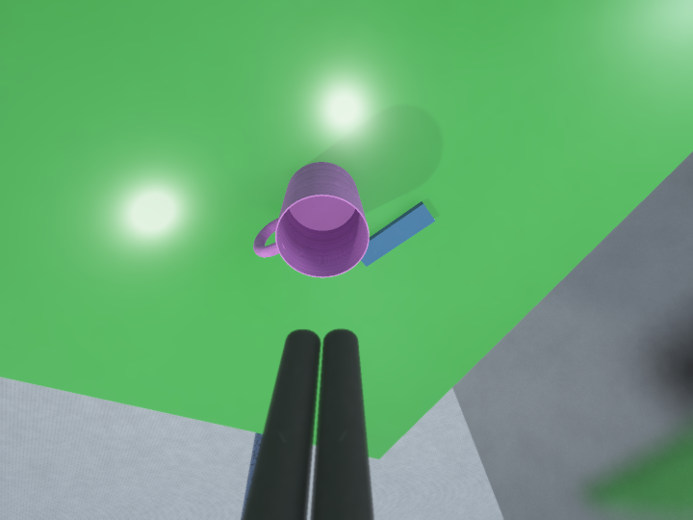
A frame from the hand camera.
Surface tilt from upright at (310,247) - 1°
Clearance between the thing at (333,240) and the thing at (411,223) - 0.03 m
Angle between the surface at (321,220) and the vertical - 90°
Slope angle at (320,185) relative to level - 90°
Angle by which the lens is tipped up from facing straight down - 32°
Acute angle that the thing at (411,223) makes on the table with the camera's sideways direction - 38°
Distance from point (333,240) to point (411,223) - 0.09 m
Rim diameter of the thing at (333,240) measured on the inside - 0.07 m
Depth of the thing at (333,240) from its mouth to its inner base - 0.08 m
